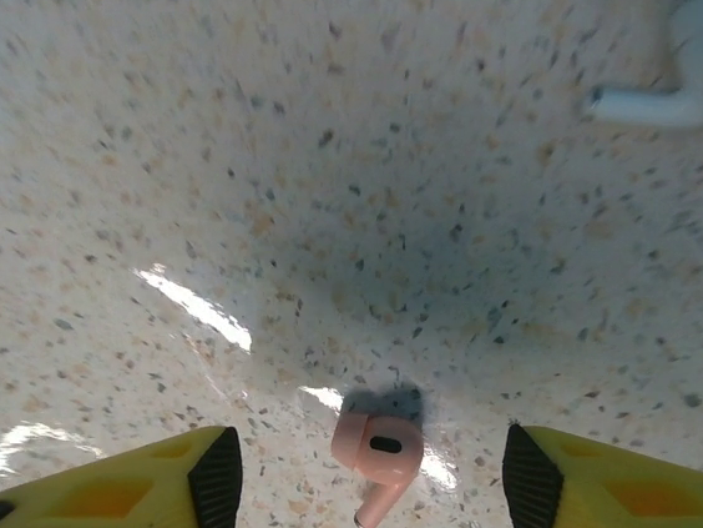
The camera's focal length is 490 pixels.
camera to the white stemmed earbud near (701, 70) distance pls
A rough figure will do. Say it as you would aloud.
Nine centimetres
please estimate depth for the tiny salmon-pink stemmed earbud near (374, 453)
A rough figure will do. Say it as you would aloud.
Eleven centimetres
distance the spot at pixel (693, 120) and the spot at pixel (273, 415)
A rough figure will do. Say it as you would aloud.
Eleven centimetres
Straight-line distance, the white stemmed earbud near (701, 70) to the tiny salmon-pink stemmed earbud near (374, 453)? A rough figure will do. Say it as you would aloud.
Ten centimetres
Need depth of the spot at pixel (259, 169) from the camera. A rough figure will do. Say it as you would aloud.
Eleven centimetres
How far is the spot at pixel (490, 300) from me, looking through this camera? A rough figure will do. Say it as you would aloud.
Eleven centimetres
The spot at pixel (4, 275) — depth? A rough figure will do. Say it as you would aloud.
Twelve centimetres
Which of the two, the spot at pixel (600, 134) or the spot at pixel (273, 415), is further from the camera?
The spot at pixel (273, 415)
